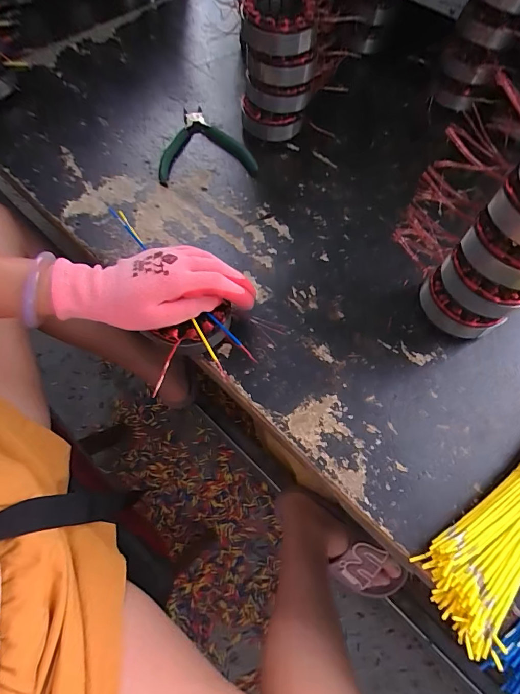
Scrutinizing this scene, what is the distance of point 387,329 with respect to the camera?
41.8cm

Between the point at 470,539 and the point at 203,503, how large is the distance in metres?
0.649

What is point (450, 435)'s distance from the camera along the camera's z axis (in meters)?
0.371

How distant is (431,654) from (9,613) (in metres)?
0.802

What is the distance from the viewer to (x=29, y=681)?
0.313 metres

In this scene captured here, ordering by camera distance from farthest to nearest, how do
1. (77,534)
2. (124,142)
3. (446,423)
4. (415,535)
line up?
1. (124,142)
2. (77,534)
3. (446,423)
4. (415,535)

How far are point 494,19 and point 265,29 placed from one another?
12.92 inches

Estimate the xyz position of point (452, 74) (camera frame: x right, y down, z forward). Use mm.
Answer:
(278, -393, 548)

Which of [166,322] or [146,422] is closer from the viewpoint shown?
[166,322]

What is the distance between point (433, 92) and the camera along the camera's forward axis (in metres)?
0.571

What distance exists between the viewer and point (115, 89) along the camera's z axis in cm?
59.9

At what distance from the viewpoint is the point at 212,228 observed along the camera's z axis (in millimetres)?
472

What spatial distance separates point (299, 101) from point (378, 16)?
27.1cm

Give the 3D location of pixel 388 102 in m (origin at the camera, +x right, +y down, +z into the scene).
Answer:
(0.211, -0.399, 0.621)

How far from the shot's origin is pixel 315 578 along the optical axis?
1.619 feet

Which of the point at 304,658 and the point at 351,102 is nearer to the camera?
the point at 304,658

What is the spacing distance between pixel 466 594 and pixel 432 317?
0.255 metres

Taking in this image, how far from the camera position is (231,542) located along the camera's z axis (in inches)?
32.29

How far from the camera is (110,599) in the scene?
39.4 cm

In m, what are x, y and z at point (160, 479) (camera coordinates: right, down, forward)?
(-0.227, 0.302, 0.868)

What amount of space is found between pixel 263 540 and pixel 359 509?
0.568m

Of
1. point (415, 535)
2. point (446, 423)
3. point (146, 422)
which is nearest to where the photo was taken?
point (415, 535)

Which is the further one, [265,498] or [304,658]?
[265,498]
